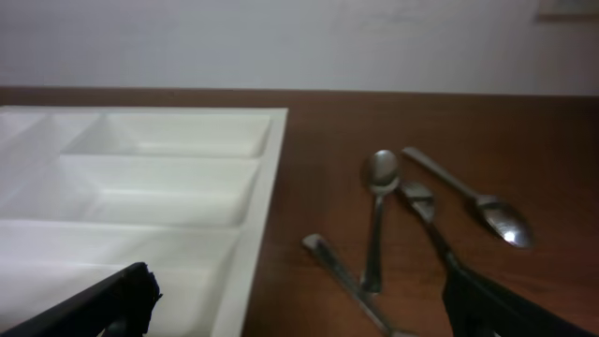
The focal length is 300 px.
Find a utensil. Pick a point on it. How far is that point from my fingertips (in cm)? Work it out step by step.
Where the fingertips would meet: pixel (296, 278), depth ≈ 9.5 cm
Utensil: pixel (500, 215), depth ≈ 32.9 cm
Ahead = object depth - fingertip depth = 32.9 - 9.5 = 23.4 cm
Right of the fingertips ≈ 22.3 cm
Down from the fingertips ≈ 1.8 cm
Total distance = sqrt(ahead^2 + right^2 + down^2) = sqrt(23.4^2 + 22.3^2 + 1.8^2) = 32.4 cm
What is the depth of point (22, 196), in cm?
35.0
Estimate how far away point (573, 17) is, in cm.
49.9
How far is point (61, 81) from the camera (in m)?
0.681
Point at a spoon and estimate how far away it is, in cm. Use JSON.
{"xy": [381, 178], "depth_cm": 38.7}
